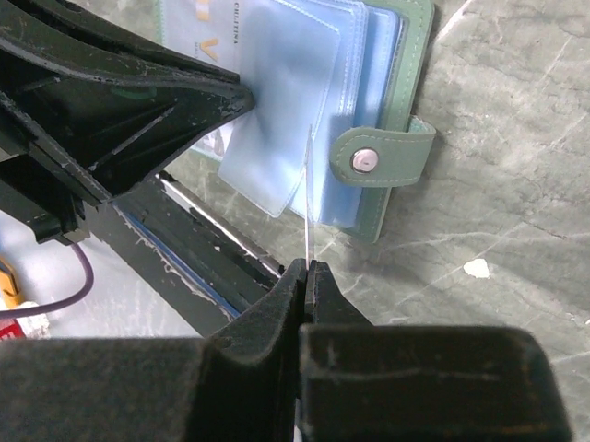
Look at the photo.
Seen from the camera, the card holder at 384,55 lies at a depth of 14.6 cm.
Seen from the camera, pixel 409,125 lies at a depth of 15.5 cm.
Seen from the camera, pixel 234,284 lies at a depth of 28.1 cm.
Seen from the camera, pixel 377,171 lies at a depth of 14.6 cm.
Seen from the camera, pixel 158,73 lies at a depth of 15.7 cm.
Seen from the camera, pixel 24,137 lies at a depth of 13.7 cm.
